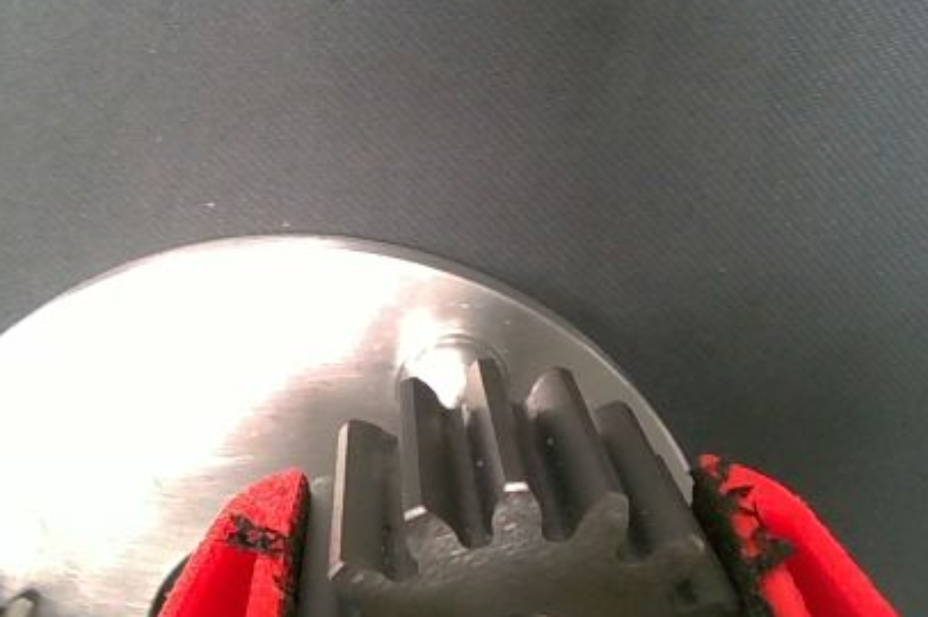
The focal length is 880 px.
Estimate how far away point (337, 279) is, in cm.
12.9
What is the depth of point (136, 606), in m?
0.14
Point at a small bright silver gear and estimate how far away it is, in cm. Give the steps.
Pixel: (517, 586)
Opposite edges: (305, 588), (732, 596)
Size in the image = √((732 - 305)² + (596 - 588)²) = 427 px
Real size ≈ 3.8 cm
Depth = focal length · real size / size in the image = 880 · 3.8 / 427 = 7.8 cm
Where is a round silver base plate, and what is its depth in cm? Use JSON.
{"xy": [85, 449], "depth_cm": 13.3}
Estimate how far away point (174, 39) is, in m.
0.12
